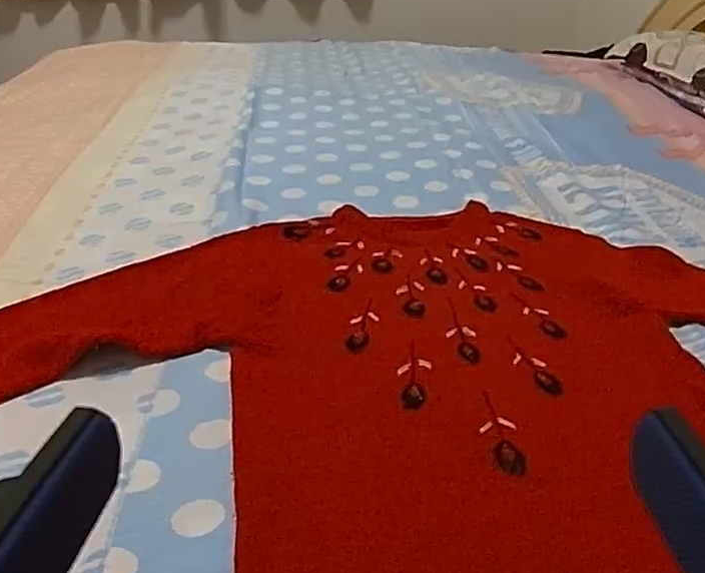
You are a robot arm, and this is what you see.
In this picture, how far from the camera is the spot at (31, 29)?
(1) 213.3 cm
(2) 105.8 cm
1
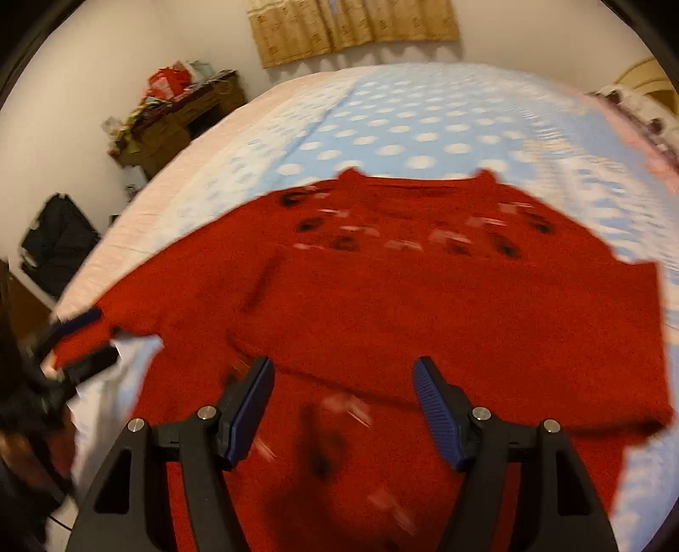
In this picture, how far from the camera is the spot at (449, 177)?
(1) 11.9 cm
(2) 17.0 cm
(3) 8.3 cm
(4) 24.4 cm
4
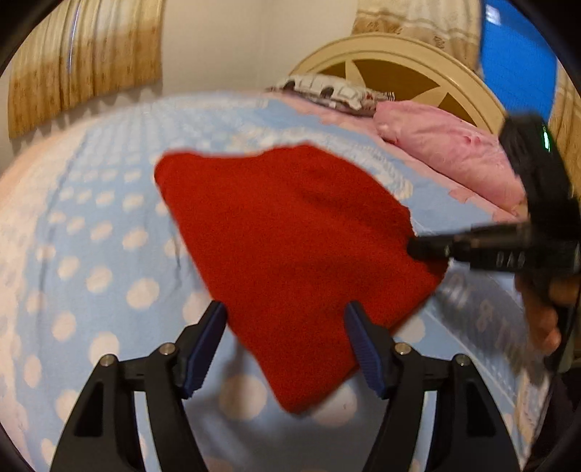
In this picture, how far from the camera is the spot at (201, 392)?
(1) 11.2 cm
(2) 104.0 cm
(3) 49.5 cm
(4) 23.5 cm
1
